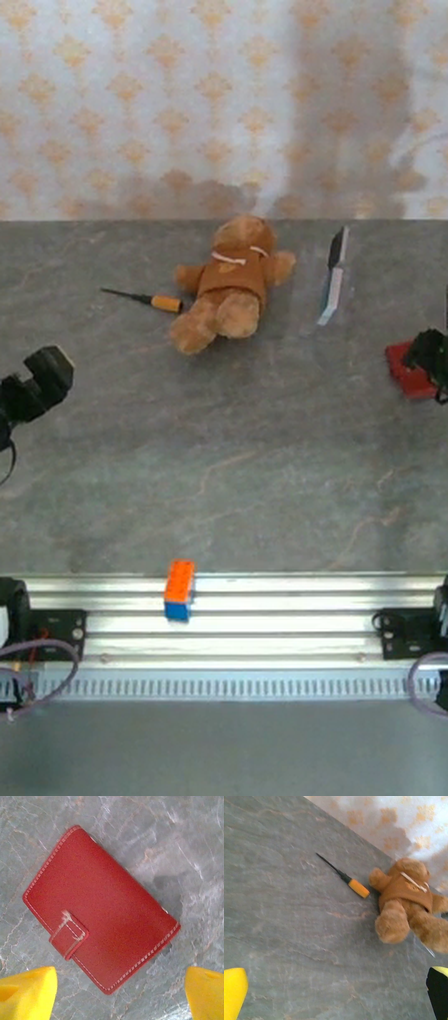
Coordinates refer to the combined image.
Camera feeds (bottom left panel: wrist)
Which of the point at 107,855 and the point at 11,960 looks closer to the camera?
the point at 107,855

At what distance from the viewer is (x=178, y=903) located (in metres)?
0.131

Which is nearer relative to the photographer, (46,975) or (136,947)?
(46,975)

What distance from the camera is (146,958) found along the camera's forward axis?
0.121 m

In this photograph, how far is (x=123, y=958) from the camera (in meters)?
0.126

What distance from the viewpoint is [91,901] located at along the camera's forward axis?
130 mm

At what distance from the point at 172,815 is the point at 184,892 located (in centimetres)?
5.5

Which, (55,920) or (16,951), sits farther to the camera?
(16,951)

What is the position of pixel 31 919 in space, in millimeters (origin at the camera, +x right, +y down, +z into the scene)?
(-72, 11, 166)

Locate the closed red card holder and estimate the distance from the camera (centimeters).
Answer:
(100,908), 12.9 centimeters

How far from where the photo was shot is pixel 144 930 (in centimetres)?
12.1

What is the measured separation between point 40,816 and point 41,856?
0.033m

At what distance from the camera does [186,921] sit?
0.131 metres

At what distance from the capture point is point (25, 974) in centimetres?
8.2

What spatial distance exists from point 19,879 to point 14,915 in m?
0.033

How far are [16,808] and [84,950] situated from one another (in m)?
0.134

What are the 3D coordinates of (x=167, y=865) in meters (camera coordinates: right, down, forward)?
(0.041, -0.031, 0.131)

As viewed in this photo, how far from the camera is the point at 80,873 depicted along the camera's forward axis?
5.17 inches
